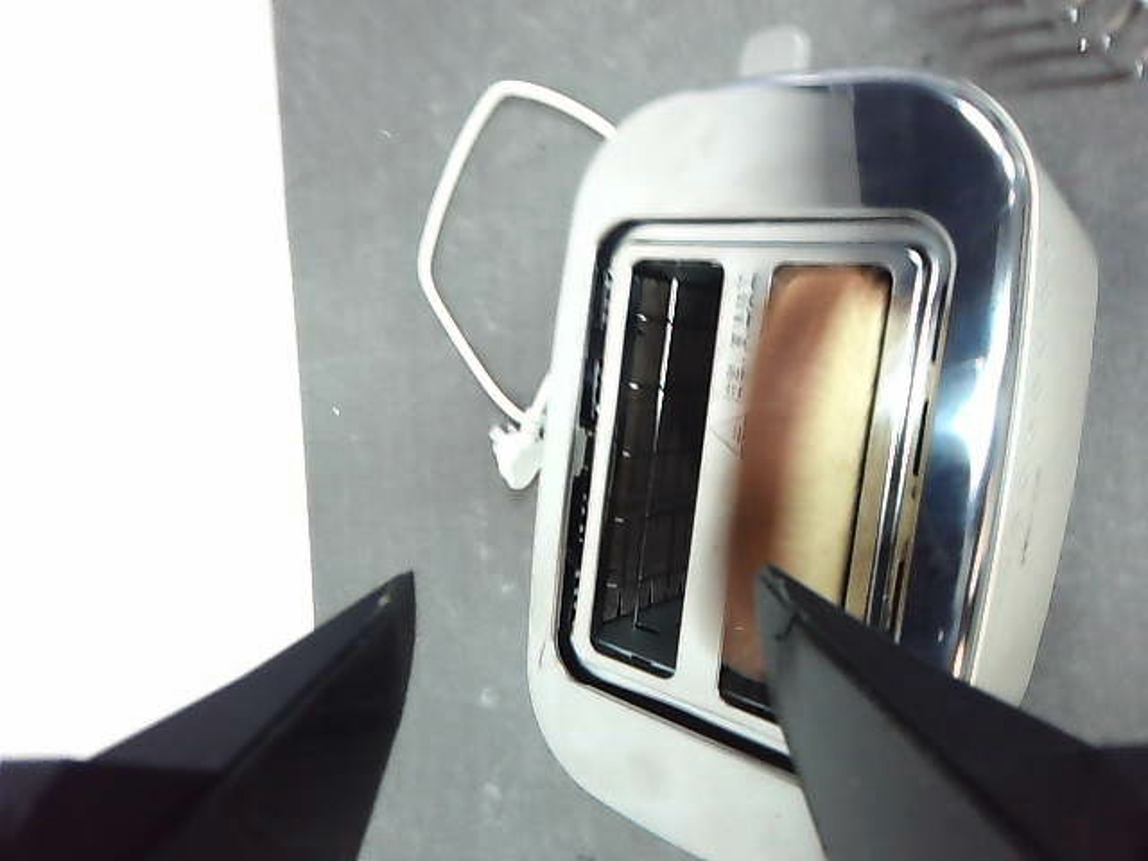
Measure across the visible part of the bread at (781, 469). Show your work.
Actual size ≈ 3.8 cm
Edge pixels: (738, 462), (860, 482)
Apparent size = sqrt((860 - 738)^2 + (482 - 462)^2) = 124 px
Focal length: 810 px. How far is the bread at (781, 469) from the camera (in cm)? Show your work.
Distance = focal length * actual size / apparent size = 810 * 3.8 / 124 = 24.8 cm
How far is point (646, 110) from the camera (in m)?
0.272
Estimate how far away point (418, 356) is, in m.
0.603
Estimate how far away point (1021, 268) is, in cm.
21.1
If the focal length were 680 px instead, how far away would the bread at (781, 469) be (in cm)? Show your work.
Distance = focal length * actual size / apparent size = 680 * 3.8 / 124 = 20.8 cm
